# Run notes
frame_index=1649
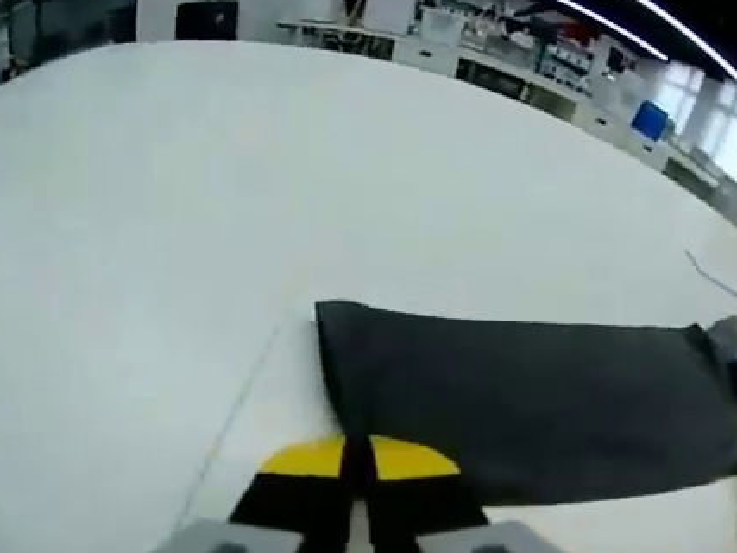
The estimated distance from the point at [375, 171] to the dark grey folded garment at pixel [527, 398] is 21 centimeters.
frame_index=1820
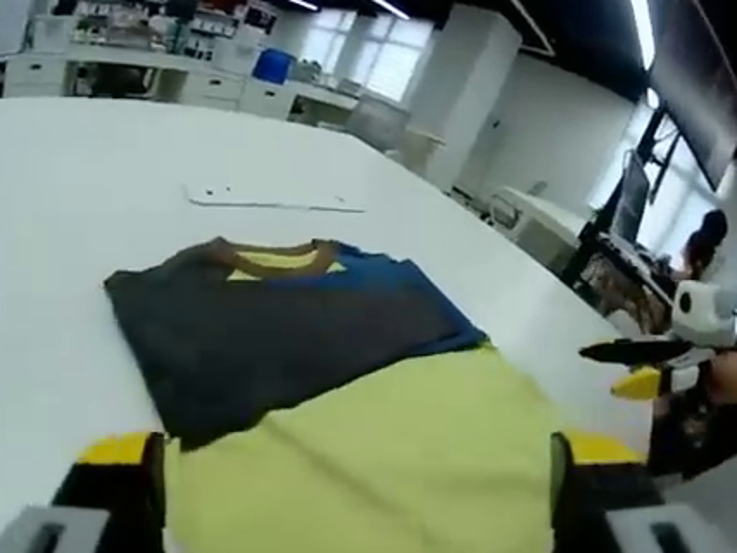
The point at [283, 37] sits 646 centimeters from the camera.
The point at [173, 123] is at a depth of 65 centimeters.
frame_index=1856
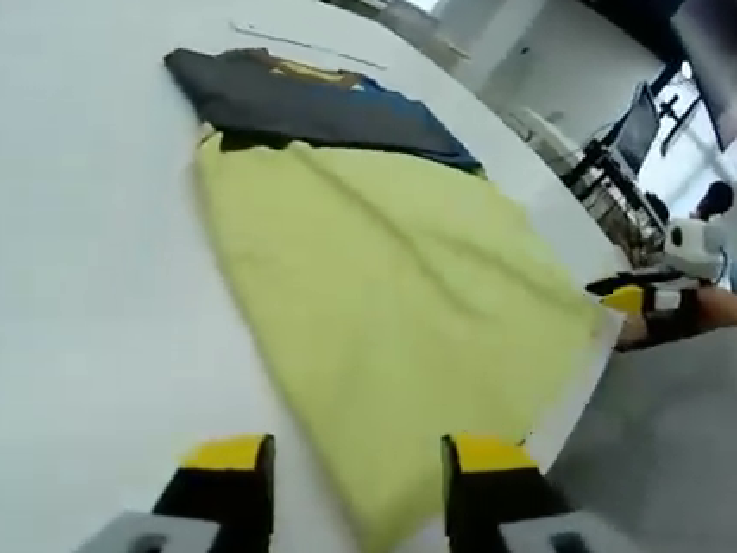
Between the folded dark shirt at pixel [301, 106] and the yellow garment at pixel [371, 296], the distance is 20 centimeters.
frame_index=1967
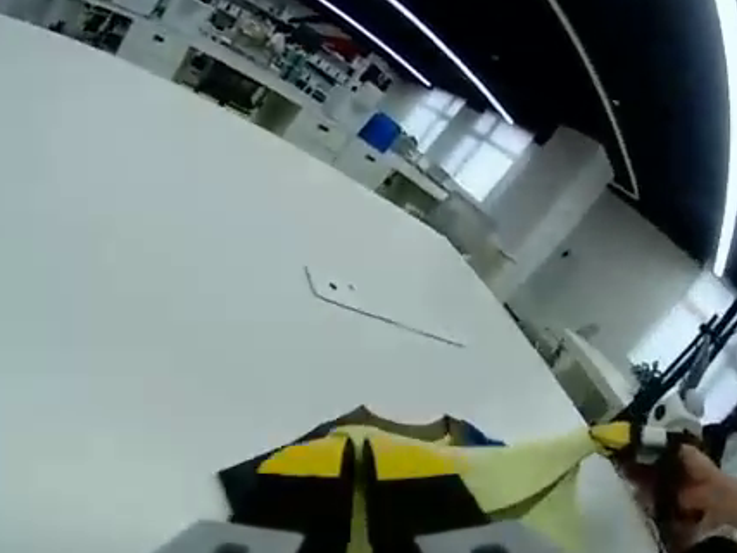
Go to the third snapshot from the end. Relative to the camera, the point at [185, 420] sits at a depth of 18 centimeters.
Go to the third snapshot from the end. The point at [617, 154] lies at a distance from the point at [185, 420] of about 527 centimeters.
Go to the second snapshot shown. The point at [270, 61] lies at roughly 226 centimeters from the camera.
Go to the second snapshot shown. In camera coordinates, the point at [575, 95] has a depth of 409 centimeters.
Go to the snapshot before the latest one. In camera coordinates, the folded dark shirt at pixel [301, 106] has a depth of 30 centimeters.
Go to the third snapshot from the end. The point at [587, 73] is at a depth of 389 centimeters.
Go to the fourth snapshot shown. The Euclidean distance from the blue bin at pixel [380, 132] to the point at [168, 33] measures 164 centimeters.
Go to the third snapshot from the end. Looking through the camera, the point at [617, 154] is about 381 centimeters away.
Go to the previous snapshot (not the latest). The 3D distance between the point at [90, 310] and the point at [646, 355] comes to 48 centimeters.
